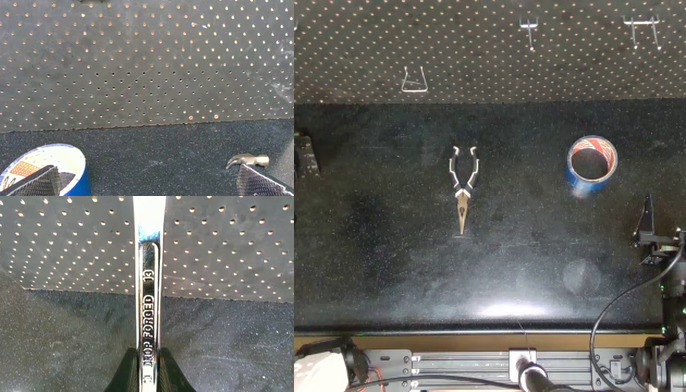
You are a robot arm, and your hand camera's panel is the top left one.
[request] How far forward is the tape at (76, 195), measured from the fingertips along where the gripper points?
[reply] around 73 millimetres
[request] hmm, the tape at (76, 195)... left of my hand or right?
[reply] left
